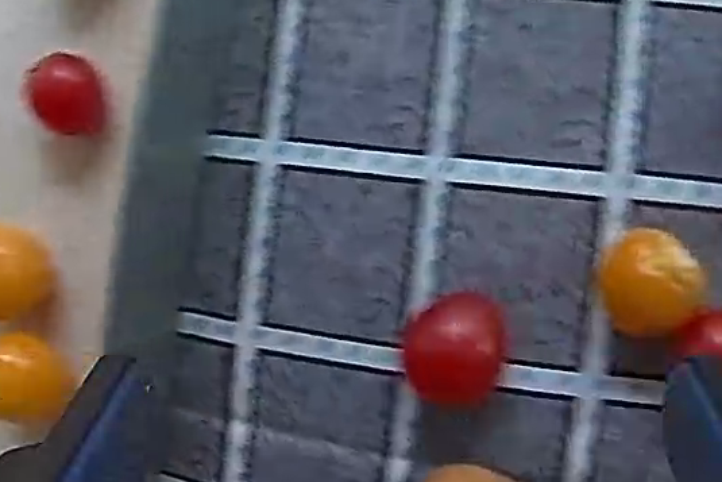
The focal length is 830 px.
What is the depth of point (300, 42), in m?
0.188
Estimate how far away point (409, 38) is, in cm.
18.2
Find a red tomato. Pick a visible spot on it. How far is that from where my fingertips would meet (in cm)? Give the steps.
Where the fingertips would meet: pixel (415, 382), depth ≈ 12.9 cm
Red tomato: pixel (454, 350), depth ≈ 15.8 cm
Ahead = object depth - fingertip depth = 15.8 - 12.9 = 2.9 cm
Right of the fingertips ≈ 0.8 cm
Down from the fingertips ≈ 0.2 cm
Total distance = sqrt(ahead^2 + right^2 + down^2) = sqrt(2.9^2 + 0.8^2 + 0.2^2) = 3.0 cm
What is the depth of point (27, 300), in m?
0.181
